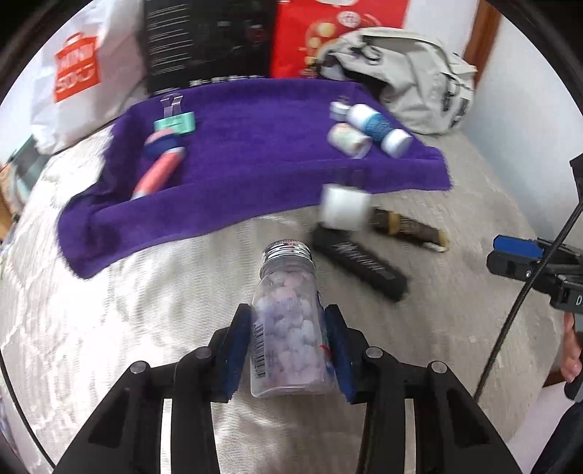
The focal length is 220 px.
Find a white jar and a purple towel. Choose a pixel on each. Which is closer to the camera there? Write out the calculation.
White jar: at (290, 359), depth ~ 8.4 cm
Purple towel: at (259, 155), depth ~ 19.8 cm
Depths: 8.4 < 19.8
Closer to the camera: white jar
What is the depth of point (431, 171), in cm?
18.5
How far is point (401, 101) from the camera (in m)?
0.264
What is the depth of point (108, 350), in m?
0.104
